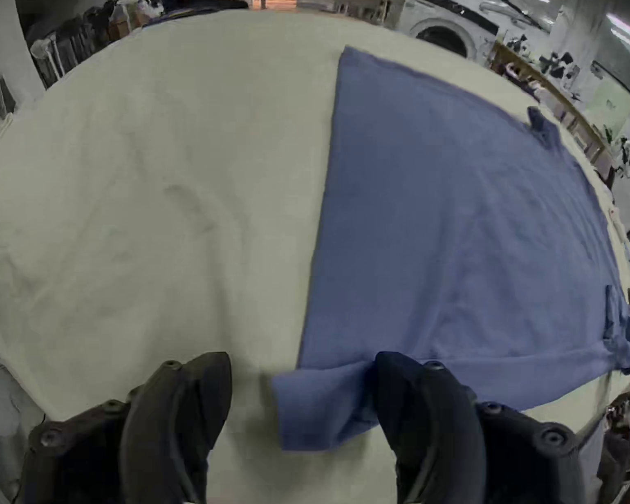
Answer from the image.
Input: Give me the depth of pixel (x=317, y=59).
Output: 26.6 cm.
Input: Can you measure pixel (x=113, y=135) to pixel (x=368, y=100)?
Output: 28.4 cm.
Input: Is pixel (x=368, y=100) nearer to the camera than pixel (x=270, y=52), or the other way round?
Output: Pixel (x=368, y=100).
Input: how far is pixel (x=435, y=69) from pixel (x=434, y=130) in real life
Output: 30.1 cm.
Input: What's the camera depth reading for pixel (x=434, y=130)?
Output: 22.6 cm.
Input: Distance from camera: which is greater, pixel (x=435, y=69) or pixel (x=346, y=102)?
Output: Pixel (x=435, y=69).
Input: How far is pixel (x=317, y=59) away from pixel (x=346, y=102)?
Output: 13.2 cm.
